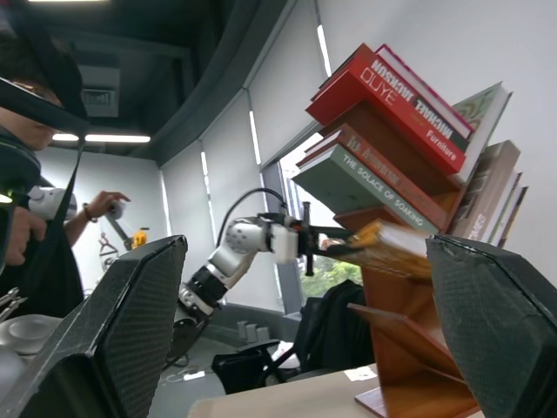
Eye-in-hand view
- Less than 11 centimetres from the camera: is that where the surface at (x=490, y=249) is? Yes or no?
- yes
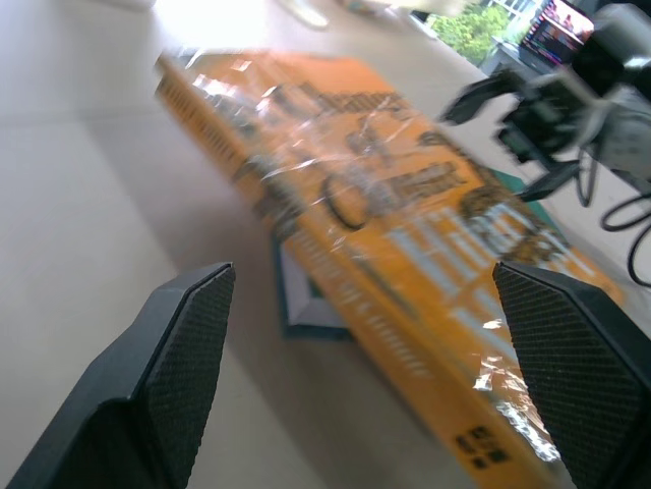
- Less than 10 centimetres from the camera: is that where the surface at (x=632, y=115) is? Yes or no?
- no
